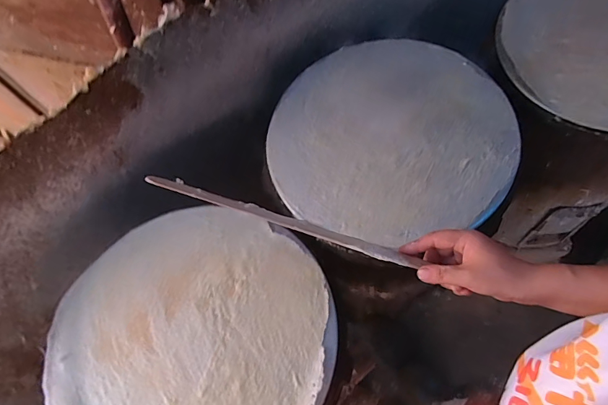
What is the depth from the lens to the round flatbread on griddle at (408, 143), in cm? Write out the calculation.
Edge pixels: (265, 144), (521, 143)
Real size across the view ≈ 39.0 cm
Apparent size = √((521 - 265)² + (144 - 143)²) = 256 px
Focal length ≈ 380 px
Distance from the camera = focal length · real size / apparent size = 380 · 39.0 / 256 = 57.9 cm
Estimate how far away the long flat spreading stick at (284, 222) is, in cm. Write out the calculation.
Edge pixels: (146, 177), (421, 266)
Real size across the view ≈ 31.8 cm
Apparent size = √((421 - 146)² + (266 - 177)²) = 289 px
Distance from the camera = focal length · real size / apparent size = 380 · 31.8 / 289 = 41.8 cm
